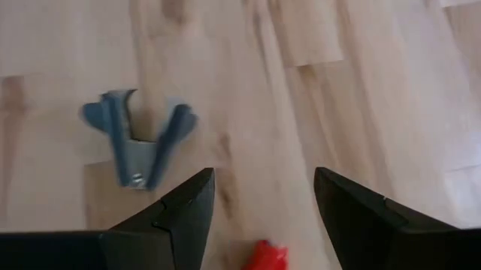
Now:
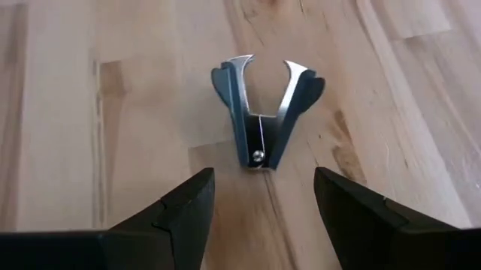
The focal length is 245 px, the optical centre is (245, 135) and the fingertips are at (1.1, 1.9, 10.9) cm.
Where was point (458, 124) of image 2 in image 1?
[329, 149]
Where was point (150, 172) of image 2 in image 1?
[46, 186]
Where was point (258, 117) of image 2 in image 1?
[136, 143]
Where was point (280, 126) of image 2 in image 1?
[157, 152]
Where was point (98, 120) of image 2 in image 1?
out of view
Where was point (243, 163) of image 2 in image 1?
[124, 183]
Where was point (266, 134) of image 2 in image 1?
[145, 158]
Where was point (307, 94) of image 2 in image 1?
[181, 127]
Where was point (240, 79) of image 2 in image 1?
[119, 111]
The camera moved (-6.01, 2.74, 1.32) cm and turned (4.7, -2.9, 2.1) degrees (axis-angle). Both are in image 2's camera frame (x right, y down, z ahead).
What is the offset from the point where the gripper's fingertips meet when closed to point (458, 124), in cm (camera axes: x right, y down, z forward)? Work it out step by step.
Same point in image 1: (329, 149)
Lens distortion: small
Without the rotation = (329, 149) rotated by (-4.7, 2.9, -2.1) degrees = (345, 166)
Shift in x = 345 - 458 = -113 px
Pixels from centre = 345 - 245 = 100 px
Depth = (focal length * move right - pixels from centre * move ahead) / shift = (245 * (-6.01) - 100 * 1.32) / (-113) = (-1472.45 - 132) / (-113) = -1604.45 / (-113) = 14.2 cm
Right of the camera ≈ 12.6 cm
Down from the camera ≈ -0.6 cm
From the fingertips = (right, down, depth) - fingertips = (12.6, -0.6, 14.2) - (1.1, 1.9, 10.9) = (11.5, -2.5, 3.3) cm
Would closing now pinch that exact spot? no
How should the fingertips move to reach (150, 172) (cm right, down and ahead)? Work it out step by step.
Same point in image 1: (46, 186)
Lens distortion: small
Without the rotation = (46, 186) rotated by (-4.7, 2.9, -2.1) degrees = (64, 212)
Shift in x = 64 - 150 = -86 px
Pixels from centre = 64 - 245 = -181 px
Depth = (focal length * move right - pixels from centre * move ahead) / shift = (245 * (-6.01) - (-181) * 1.32) / (-86) = (-1472.45 - (-238.92)) / (-86) = -1233.53 / (-86) = 14.3 cm
Right of the camera = (x - centre x) * depth / focal length = (150 - 245) * 14.3 / 245 = -5.5 cm
Down from the camera = (y - centre y) * depth / focal length = (172 - 135) * 14.3 / 245 = 2.2 cm
From the fingertips = (right, down, depth) - fingertips = (-5.5, 2.2, 14.3) - (1.1, 1.9, 10.9) = (-6.6, 0.3, 3.4) cm
Would closing now pinch that exact spot? no
